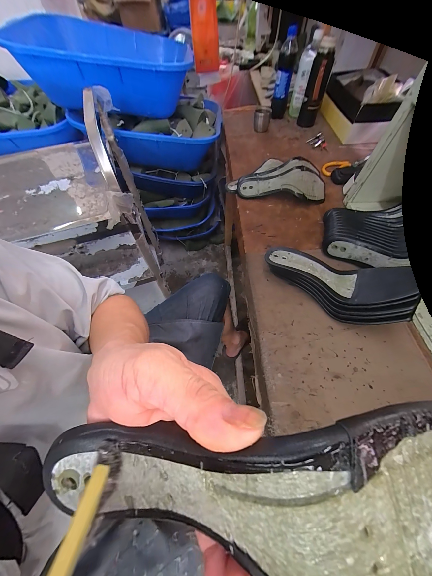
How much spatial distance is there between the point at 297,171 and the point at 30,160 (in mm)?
849

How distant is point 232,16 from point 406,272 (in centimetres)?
221.3

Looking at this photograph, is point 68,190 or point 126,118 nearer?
point 68,190

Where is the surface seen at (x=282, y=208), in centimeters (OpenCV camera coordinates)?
(18.4, -22.0, 54.2)

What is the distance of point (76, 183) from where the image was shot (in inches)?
22.74

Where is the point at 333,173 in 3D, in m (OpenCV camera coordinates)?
(0.350, -0.342, 0.587)

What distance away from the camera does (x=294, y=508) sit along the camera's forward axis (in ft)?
0.213

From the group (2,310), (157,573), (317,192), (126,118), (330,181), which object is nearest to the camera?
(2,310)

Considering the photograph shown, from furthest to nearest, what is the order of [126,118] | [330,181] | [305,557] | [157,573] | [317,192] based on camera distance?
[126,118] → [330,181] → [317,192] → [157,573] → [305,557]

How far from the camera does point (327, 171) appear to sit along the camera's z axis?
0.622 metres

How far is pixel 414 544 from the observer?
0.219 feet

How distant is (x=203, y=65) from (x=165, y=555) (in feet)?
5.840

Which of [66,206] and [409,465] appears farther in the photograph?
[66,206]

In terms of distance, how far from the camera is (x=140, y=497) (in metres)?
0.109

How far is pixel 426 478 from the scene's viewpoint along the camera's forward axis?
71 mm

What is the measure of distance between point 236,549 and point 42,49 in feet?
3.880

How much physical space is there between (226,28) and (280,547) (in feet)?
8.298

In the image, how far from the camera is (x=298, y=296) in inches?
15.80

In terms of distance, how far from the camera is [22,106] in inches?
36.13

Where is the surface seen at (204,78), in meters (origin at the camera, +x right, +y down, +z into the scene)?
(-0.069, -1.234, 1.159)

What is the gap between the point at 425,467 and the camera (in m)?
0.072

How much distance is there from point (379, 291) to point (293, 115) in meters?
0.828

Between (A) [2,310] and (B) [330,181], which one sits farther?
(B) [330,181]
